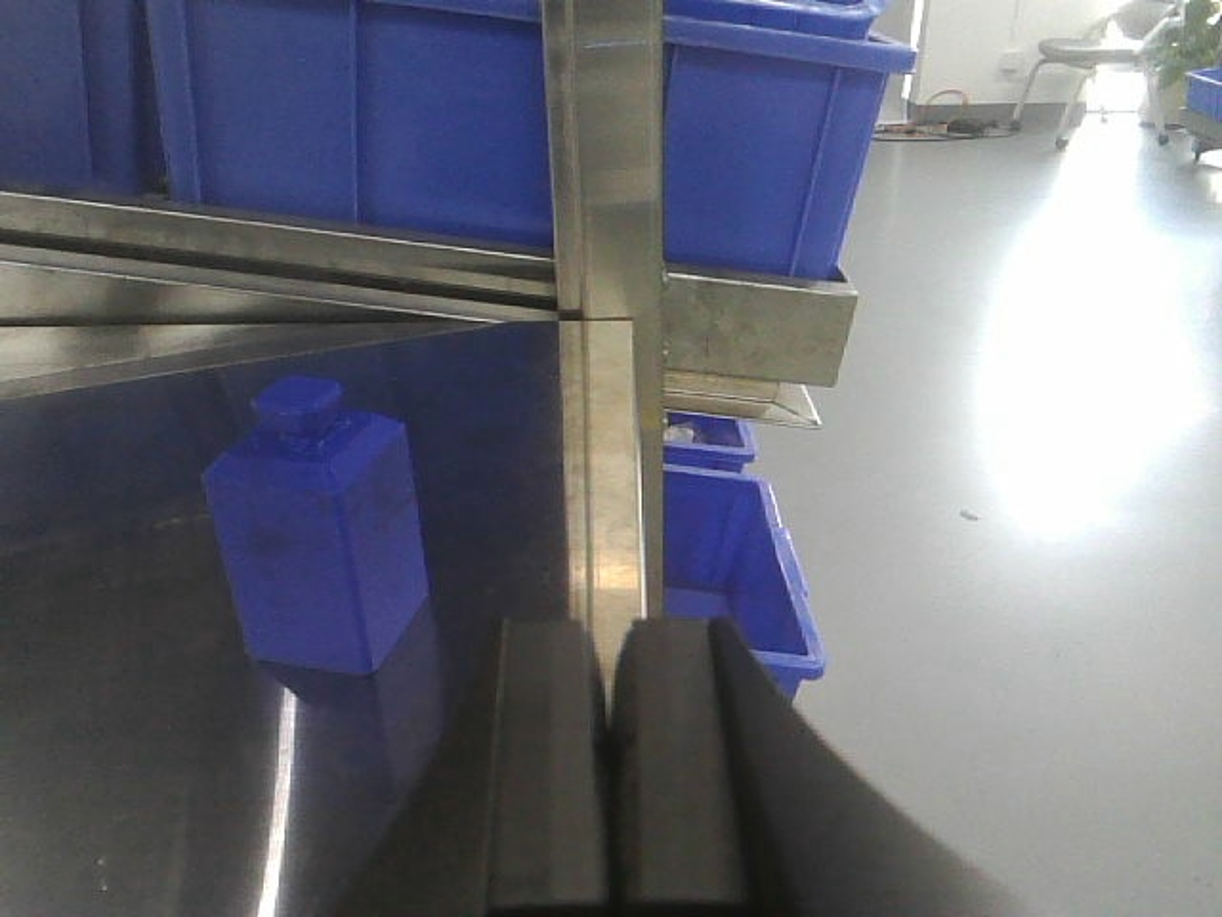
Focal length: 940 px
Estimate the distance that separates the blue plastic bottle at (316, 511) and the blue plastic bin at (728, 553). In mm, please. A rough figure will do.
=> 998 millimeters.
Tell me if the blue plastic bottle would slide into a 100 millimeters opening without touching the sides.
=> Yes.
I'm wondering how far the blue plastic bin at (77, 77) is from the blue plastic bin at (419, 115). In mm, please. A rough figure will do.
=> 235 millimeters.
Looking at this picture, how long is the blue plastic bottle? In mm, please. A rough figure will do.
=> 91 millimeters.
